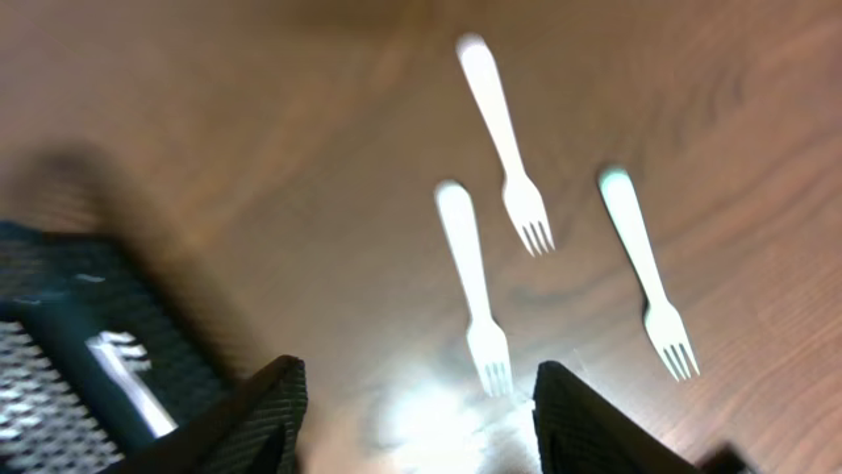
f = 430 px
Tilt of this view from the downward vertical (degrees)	7
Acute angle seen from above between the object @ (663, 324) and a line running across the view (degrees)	68
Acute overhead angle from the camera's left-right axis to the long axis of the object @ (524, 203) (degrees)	70
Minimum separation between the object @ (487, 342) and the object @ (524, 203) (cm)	2.3
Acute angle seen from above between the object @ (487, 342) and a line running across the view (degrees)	77
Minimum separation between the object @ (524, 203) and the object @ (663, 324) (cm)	4.1
